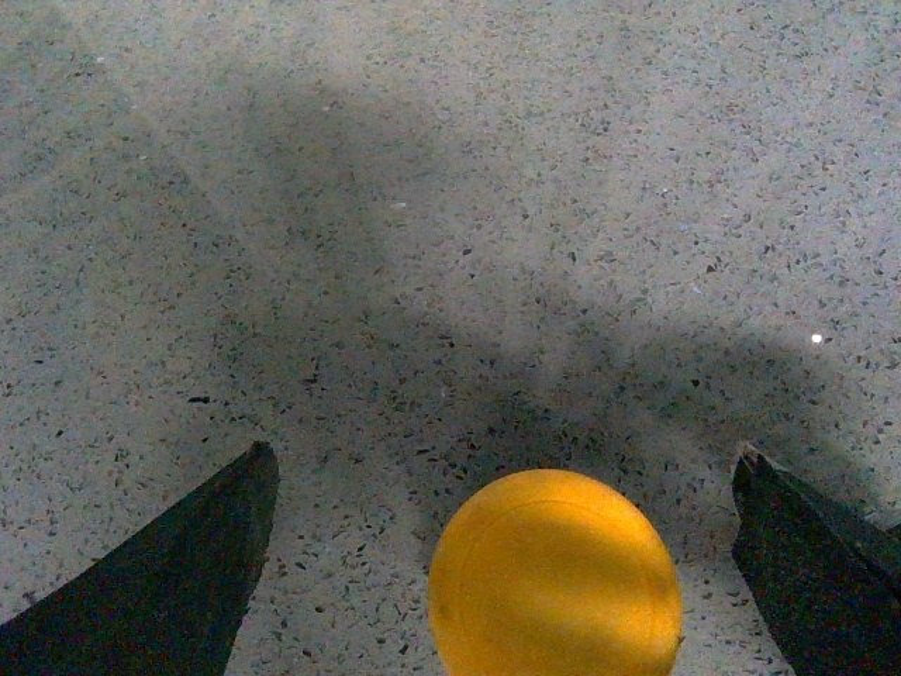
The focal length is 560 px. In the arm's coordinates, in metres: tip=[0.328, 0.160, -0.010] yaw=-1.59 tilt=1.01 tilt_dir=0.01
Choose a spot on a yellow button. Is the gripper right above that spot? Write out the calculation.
Yellow button: pixel (552, 576)
Where the gripper would land: (487, 524)
Error right in the image ~ 0.005 m
Error up in the image ~ -0.020 m
Image right, in the arm's axes = (cos(yaw), sin(yaw)) = (cos(-1.59), sin(-1.59)) = (-0.019, -1.000)
Image up, in the arm's axes = (-sin(yaw), cos(yaw)) = (1.000, -0.019)
Move = error right * image right + error up * image up = 0.005 * (-0.019, -1.000) + (-0.020) * (1.000, -0.019) = (-0.020, -0.005) m
New position = tip + move = (0.328, 0.160) + (-0.020, -0.005) = (0.308, 0.155) m
Length of the move = sqrt((-0.020)**2 + (-0.005)**2) = 0.021 m
Lined up (within 0.02 m)? 0.021 >= 0.02, so no
